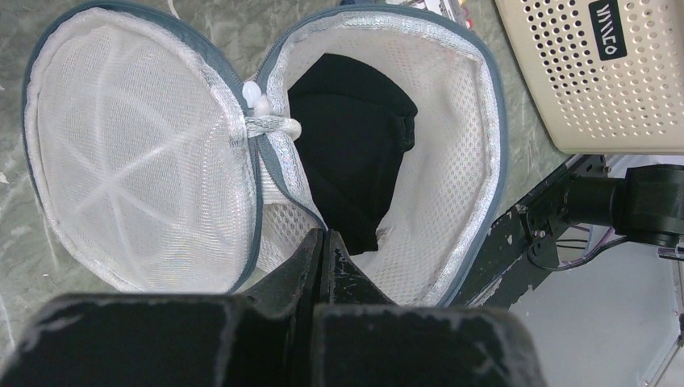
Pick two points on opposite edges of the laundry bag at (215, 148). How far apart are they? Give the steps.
True size ≈ 28.3 cm
Endpoints: (25, 142), (505, 158)
Apparent size = √((505 − 25)² + (158 − 142)²) = 480 px
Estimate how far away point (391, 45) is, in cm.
20.0
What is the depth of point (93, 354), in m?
0.031
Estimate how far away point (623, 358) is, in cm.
61.0
